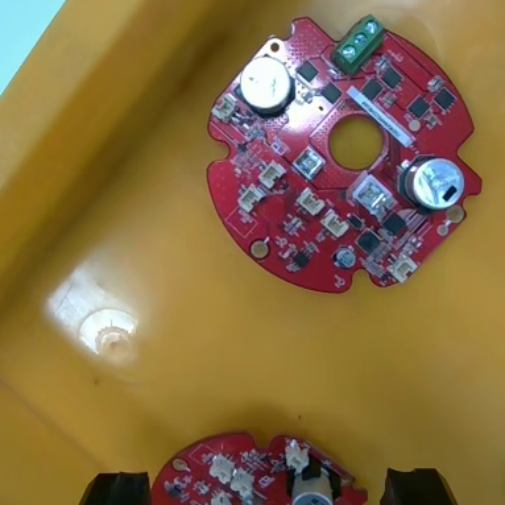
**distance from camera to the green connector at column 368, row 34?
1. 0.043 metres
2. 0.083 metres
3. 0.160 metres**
3

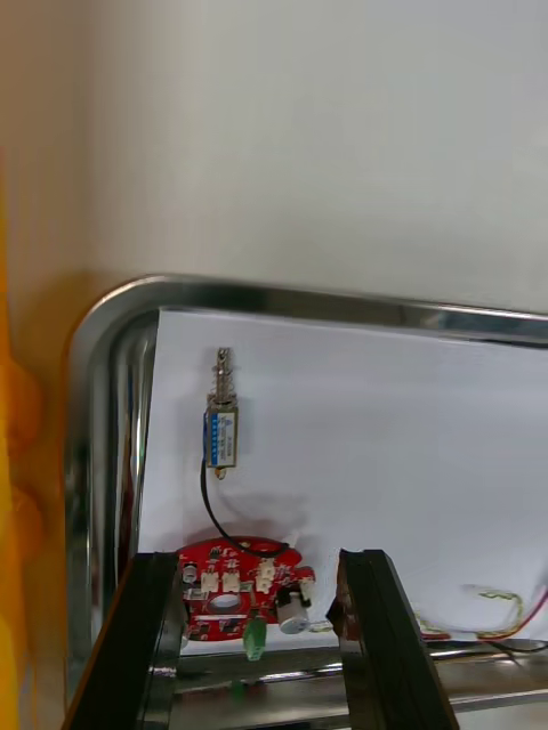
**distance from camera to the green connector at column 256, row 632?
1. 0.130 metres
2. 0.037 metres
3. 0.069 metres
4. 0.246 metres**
4

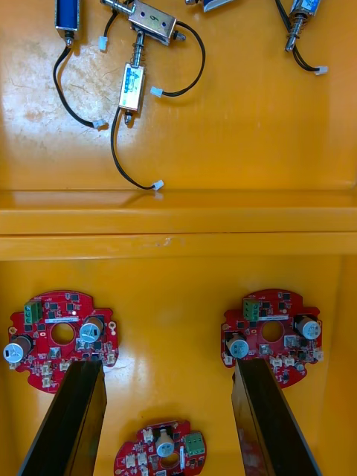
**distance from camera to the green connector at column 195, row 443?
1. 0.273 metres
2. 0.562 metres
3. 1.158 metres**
1

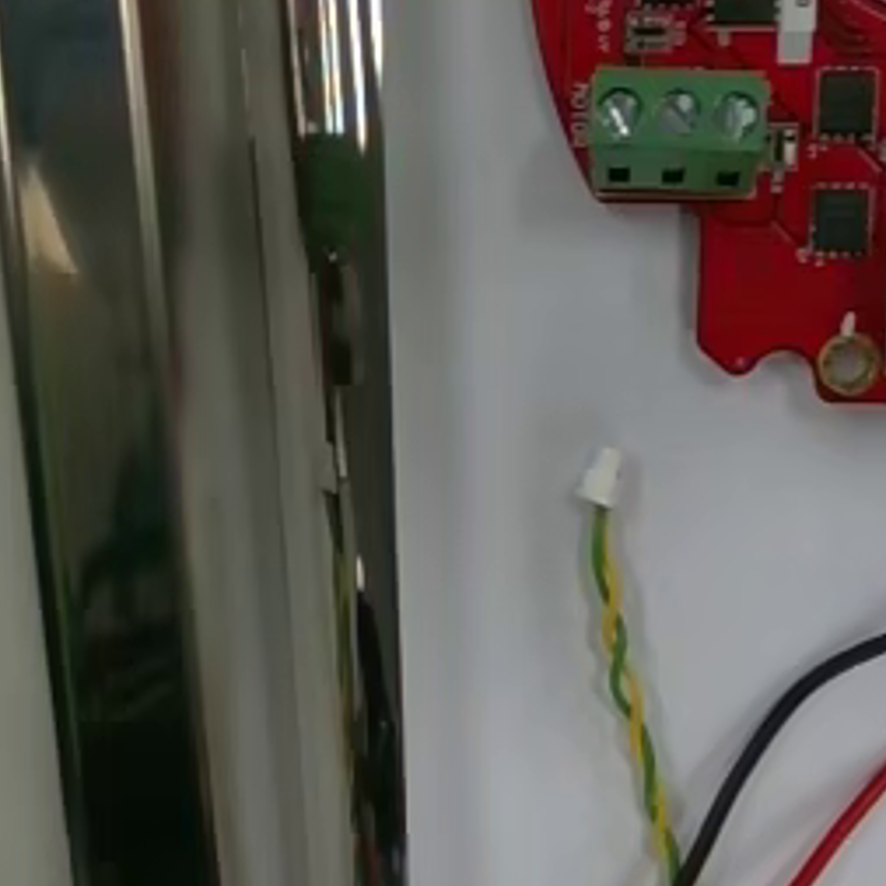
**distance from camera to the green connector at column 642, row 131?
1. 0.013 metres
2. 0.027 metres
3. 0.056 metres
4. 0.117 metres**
4

